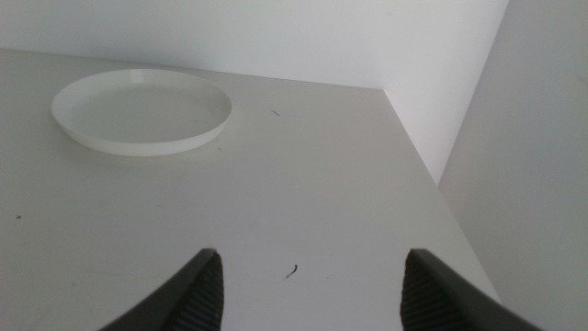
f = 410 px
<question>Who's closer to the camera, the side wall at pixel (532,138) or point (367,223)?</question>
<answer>point (367,223)</answer>
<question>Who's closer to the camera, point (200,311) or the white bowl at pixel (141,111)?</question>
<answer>point (200,311)</answer>
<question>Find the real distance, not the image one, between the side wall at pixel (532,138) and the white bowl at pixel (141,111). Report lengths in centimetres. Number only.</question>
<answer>47</answer>
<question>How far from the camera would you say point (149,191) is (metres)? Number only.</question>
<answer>0.37</answer>
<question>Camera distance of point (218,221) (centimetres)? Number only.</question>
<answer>35</answer>
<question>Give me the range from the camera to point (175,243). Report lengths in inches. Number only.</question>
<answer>13</answer>
